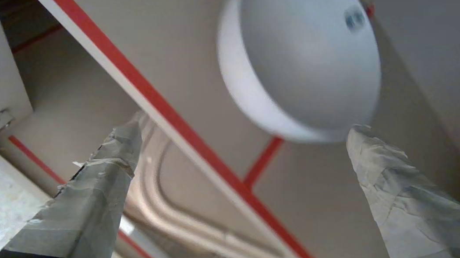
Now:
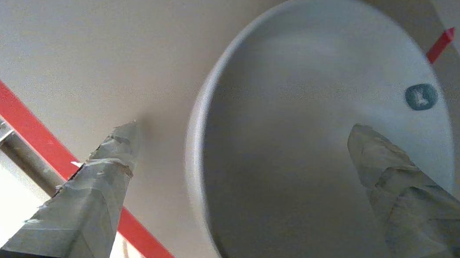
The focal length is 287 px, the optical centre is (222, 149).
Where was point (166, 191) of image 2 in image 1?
[197, 94]
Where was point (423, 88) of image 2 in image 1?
[354, 11]
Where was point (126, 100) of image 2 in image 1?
[166, 29]
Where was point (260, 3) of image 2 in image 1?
out of view
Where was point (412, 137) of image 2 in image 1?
[353, 46]
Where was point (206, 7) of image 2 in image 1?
out of view
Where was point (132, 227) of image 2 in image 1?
[174, 120]
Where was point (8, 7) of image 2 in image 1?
out of view
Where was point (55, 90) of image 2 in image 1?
[120, 18]
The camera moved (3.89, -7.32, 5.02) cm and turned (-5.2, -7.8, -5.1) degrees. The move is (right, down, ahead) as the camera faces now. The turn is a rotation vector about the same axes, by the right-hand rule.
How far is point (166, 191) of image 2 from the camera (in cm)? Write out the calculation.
Match in image 1: (197, 94)
Lens distortion: small
Corrected for the turn = (197, 94) rotated by (5.2, 7.8, 5.1) degrees = (242, 66)
Disparity in y = 66 − 191 = -125 px
Pixels from centre = 66 − 149 = -83 px
Depth = (focal length × move down − pixels from centre × move ahead) / disparity = (287 × (-7.32) − (-83) × 5.02) / (-125) = (-2100.84 − (-416.66)) / (-125) = -1684.18 / (-125) = 13.5 cm
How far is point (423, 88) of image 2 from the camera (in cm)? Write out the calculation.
Match in image 1: (354, 11)
Lens distortion: small
Corrected for the turn = (354, 11) rotated by (5.2, 7.8, 5.1) degrees = (428, -20)
Disparity in y = -20 − 88 = -108 px
Pixels from centre = -20 − 149 = -169 px
Depth = (focal length × move down − pixels from centre × move ahead) / disparity = (287 × (-7.32) − (-169) × 5.02) / (-108) = (-2100.84 − (-848.38)) / (-108) = -1252.46 / (-108) = 11.6 cm
